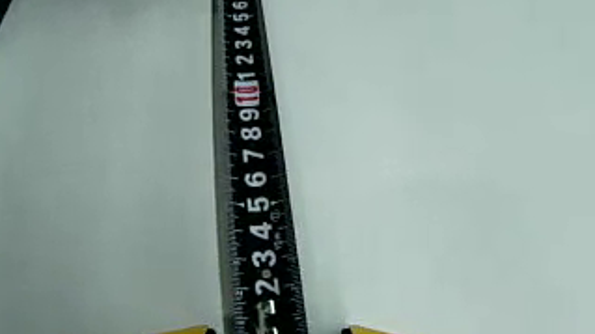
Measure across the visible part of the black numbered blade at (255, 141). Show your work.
Real size ≈ 2.5 cm
Edges: (218, 146), (280, 138)
Apparent size = sqrt((280 - 218)^2 + (146 - 138)^2) = 63 px
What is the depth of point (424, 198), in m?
0.157
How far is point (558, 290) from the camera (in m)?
0.134
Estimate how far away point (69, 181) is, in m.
0.157
